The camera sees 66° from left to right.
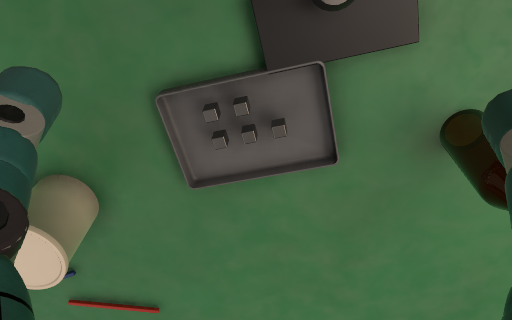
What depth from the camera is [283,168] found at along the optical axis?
563mm

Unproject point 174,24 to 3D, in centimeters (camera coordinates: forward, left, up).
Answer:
(48.2, 10.0, 16.6)

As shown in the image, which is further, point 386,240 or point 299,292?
point 299,292

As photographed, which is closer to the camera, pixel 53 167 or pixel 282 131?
pixel 282 131

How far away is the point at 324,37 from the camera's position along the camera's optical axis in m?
0.457

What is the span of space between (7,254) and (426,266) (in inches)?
27.72

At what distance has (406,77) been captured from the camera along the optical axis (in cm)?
50.1

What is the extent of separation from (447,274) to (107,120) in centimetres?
60.1

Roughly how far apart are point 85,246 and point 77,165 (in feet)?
0.545

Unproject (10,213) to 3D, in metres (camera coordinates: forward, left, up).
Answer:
(0.064, 0.040, -0.009)

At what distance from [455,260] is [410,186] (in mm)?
177

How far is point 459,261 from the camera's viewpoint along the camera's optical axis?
0.654 meters

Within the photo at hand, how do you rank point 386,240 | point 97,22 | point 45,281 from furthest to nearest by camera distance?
1. point 386,240
2. point 45,281
3. point 97,22

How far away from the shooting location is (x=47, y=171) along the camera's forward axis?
603 millimetres

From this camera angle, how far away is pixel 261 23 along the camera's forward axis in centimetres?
45.3

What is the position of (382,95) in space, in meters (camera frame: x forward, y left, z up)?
(0.514, -0.165, 0.084)

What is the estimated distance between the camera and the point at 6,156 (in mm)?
72

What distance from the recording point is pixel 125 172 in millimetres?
597

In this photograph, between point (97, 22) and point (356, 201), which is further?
point (356, 201)

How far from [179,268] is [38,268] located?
0.766ft

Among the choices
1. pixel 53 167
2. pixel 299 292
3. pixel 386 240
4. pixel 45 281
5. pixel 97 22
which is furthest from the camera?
pixel 299 292

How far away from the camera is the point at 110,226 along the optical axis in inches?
25.71

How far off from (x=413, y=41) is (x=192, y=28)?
0.262m
